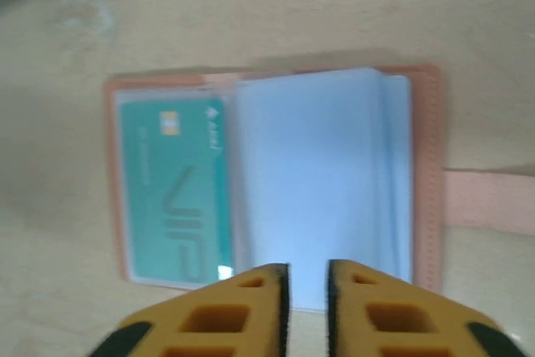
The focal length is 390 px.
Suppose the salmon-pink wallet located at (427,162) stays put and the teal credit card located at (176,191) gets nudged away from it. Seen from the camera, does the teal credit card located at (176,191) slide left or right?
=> left
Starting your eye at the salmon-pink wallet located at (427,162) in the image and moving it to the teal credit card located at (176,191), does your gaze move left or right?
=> left
